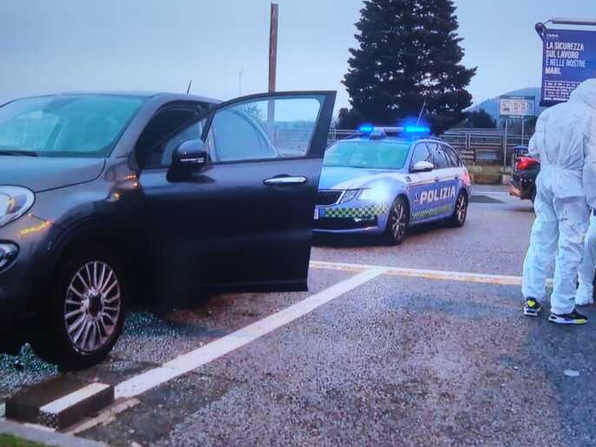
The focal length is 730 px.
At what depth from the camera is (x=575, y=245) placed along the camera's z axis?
5142 millimetres

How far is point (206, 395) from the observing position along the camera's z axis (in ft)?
12.4

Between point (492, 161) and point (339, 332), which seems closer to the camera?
point (339, 332)

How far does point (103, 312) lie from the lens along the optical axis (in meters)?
4.14

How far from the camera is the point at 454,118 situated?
20129 mm

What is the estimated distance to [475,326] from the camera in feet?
17.1

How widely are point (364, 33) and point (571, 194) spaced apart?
356 inches

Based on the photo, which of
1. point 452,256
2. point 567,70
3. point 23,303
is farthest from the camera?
point 567,70

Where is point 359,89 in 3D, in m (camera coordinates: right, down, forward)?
(1.29, -2.80, 15.23)

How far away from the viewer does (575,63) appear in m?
25.9

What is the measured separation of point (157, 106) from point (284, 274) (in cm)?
133

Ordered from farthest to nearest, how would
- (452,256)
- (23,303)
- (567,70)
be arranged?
(567,70)
(452,256)
(23,303)

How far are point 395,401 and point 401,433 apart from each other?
41 cm

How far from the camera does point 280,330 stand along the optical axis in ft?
16.6

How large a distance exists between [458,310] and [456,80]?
34.7ft

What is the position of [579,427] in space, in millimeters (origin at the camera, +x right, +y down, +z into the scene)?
(1311, 950, 3360)

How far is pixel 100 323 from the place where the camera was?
13.6 feet

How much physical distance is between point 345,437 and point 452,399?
0.76m

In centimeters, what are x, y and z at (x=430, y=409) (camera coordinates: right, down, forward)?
(65, 91, 359)

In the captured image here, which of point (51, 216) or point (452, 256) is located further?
point (452, 256)

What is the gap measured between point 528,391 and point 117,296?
2.33 m

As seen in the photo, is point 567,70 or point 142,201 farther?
point 567,70

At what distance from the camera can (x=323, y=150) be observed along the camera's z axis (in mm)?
4742
